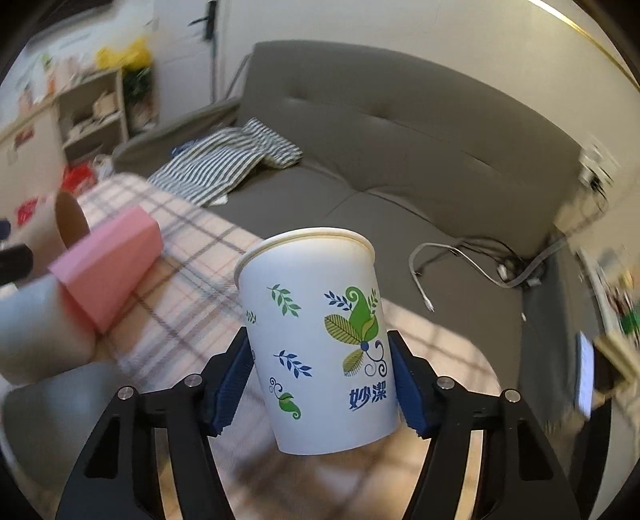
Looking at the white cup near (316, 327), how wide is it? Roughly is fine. 2 inches.
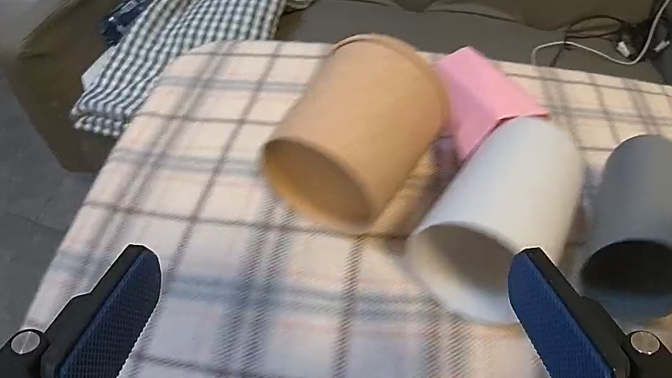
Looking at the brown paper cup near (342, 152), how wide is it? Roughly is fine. 3 inches.
